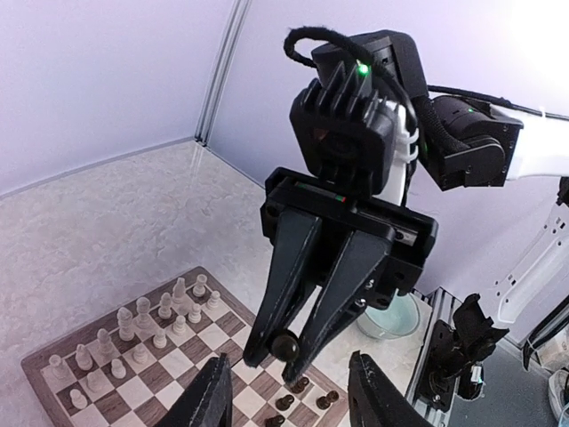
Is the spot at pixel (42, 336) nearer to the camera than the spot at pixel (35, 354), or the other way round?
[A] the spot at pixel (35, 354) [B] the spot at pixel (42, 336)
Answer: A
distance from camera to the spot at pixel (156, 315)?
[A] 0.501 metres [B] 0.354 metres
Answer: B
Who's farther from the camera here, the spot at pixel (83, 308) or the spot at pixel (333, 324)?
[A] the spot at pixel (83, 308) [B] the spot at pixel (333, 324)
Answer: A
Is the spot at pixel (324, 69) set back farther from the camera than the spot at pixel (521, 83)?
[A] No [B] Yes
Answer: A
